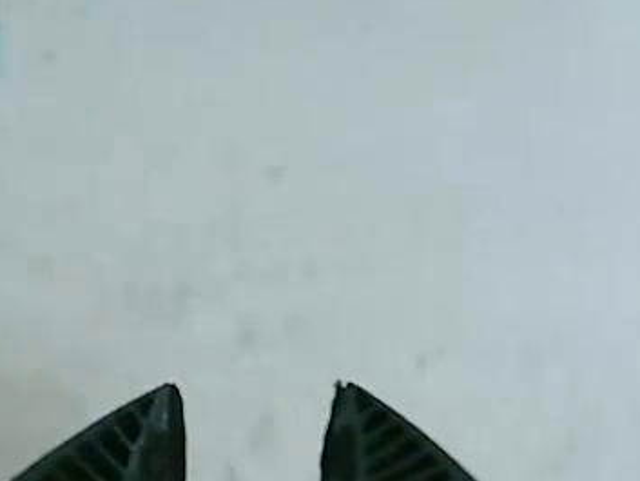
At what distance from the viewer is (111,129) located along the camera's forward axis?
300mm

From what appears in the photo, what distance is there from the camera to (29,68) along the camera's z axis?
30.8 centimetres

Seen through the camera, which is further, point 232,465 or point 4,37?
point 4,37

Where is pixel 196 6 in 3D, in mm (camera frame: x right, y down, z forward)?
(-52, -98, 346)

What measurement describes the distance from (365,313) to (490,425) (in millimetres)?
53

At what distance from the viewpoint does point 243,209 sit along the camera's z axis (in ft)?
0.956

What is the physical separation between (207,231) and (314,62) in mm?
97

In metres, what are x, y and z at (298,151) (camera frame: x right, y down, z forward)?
(-0.008, -0.034, 0.312)

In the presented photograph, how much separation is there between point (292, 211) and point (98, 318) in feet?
0.266

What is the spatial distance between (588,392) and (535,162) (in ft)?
0.321

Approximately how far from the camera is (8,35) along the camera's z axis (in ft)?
1.035

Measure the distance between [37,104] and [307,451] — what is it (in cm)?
16.3

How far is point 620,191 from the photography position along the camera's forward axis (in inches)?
13.05

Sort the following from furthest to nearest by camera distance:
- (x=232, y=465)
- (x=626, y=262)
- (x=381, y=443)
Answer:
(x=626, y=262) > (x=232, y=465) > (x=381, y=443)

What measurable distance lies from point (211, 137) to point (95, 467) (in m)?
0.210

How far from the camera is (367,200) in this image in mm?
305

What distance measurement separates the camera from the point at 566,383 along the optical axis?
0.907ft

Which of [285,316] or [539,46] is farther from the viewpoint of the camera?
[539,46]

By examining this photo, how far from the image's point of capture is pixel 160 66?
322 mm

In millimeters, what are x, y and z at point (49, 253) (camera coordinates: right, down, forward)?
(-89, 4, 264)

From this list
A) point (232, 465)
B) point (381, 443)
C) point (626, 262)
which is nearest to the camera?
point (381, 443)

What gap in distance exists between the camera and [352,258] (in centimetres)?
28.8

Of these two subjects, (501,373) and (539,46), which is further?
(539,46)
